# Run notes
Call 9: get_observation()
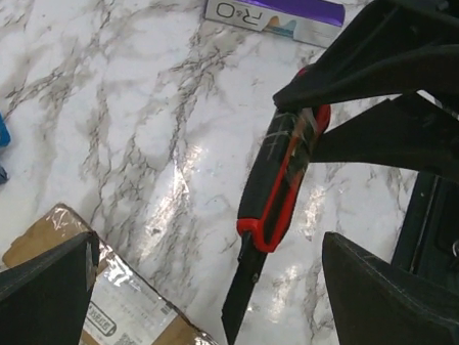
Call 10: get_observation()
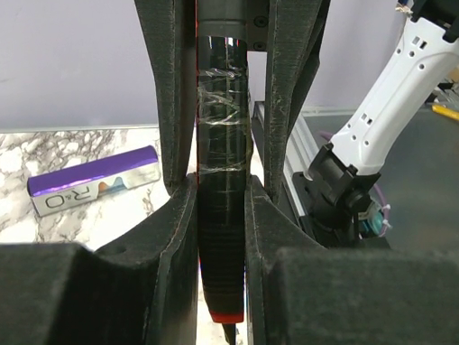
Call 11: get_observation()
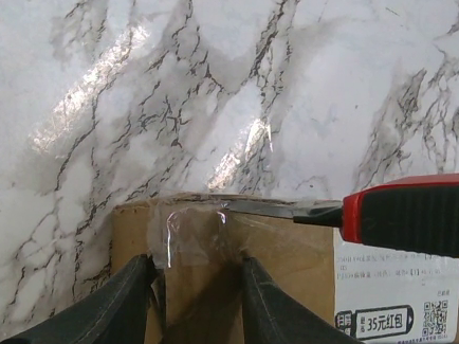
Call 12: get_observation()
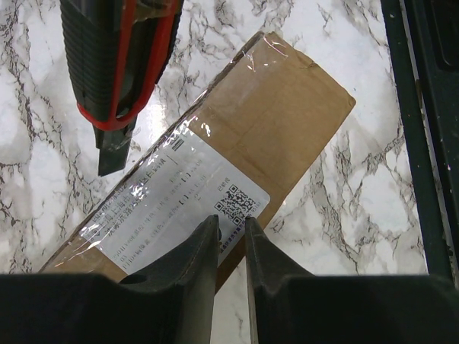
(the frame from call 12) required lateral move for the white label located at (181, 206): Left
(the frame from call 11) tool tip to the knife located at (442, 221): 0.084 m
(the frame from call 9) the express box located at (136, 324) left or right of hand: Left
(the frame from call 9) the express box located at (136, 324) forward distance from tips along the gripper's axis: 0.053 m
